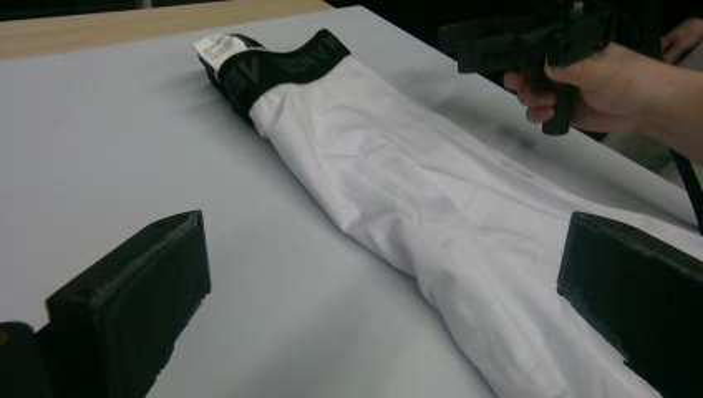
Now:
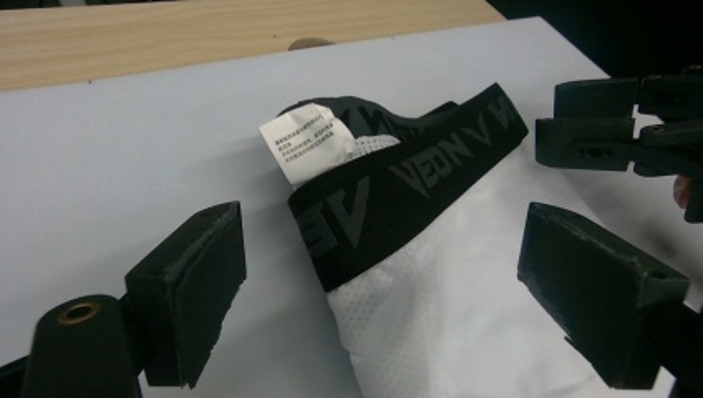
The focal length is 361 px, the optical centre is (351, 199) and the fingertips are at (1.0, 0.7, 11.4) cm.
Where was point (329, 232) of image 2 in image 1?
[241, 79]
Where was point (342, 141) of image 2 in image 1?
[239, 46]
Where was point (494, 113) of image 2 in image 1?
[326, 42]
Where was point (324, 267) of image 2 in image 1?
[242, 97]
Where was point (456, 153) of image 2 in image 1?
[308, 63]
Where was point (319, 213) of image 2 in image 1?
[235, 71]
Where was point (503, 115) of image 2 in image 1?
[332, 43]
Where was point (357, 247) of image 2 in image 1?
[257, 83]
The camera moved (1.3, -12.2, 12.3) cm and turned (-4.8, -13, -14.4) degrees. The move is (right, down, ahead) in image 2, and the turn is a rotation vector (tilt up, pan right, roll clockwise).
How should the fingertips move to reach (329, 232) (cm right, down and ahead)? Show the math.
Same point in image 1: (241, 79)
Lens distortion: small
Without the rotation = (241, 79) rotated by (4.8, 13, 14.4) degrees = (360, 35)
Parallax in y = 35 - 232 = -197 px
Pixels from centre = 35 - 199 = -164 px
Depth = (focal length · move down - pixels from centre · move ahead) / parallax = (361 · (-12.2) - (-164) · 12.3) / (-197) = (-4404.2 - (-2017.2)) / (-197) = -2387 / (-197) = 12.1 cm
Right of the camera = (x - centre x) · depth / focal length = (329 - 351) · 12.1 / 361 = -0.7 cm
Down from the camera = (y - centre y) · depth / focal length = (232 - 199) · 12.1 / 361 = 1.1 cm
From the fingertips = (right, down, depth) - fingertips = (-0.7, 1.1, 12.1) - (1.0, 0.7, 11.4) = (-1.7, 0.4, 0.7) cm
Between the fingers? maybe
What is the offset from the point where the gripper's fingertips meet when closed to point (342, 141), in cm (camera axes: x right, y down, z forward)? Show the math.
Same point in image 1: (239, 46)
Lens distortion: small
Without the rotation = (239, 46) rotated by (4.8, 13, 14.4) degrees = (366, 1)
Parallax in y = 1 - 141 = -140 px
Pixels from centre = 1 - 199 = -198 px
Depth = (focal length · move down - pixels from centre · move ahead) / parallax = (361 · (-12.2) - (-198) · 12.3) / (-140) = (-4404.2 - (-2435.4)) / (-140) = -1968.8 / (-140) = 14.1 cm
Right of the camera = (x - centre x) · depth / focal length = (342 - 351) · 14.1 / 361 = -0.4 cm
Down from the camera = (y - centre y) · depth / focal length = (141 - 199) · 14.1 / 361 = -2.3 cm
From the fingertips = (right, down, depth) - fingertips = (-0.4, -2.3, 14.1) - (1.0, 0.7, 11.4) = (-1.4, -3.0, 2.7) cm
Between the fingers? no
